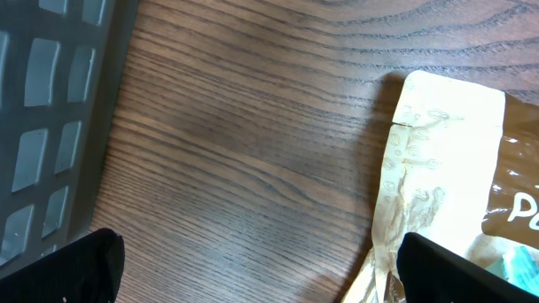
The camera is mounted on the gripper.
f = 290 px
Question: Does reaching the tan snack bag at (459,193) mean moving the hand left or right?
Answer: right

Question: How deep is the tan snack bag relative to the fingertips, in the gripper's pointing direction? No need to be exact. Don't use digits.
Answer: three centimetres

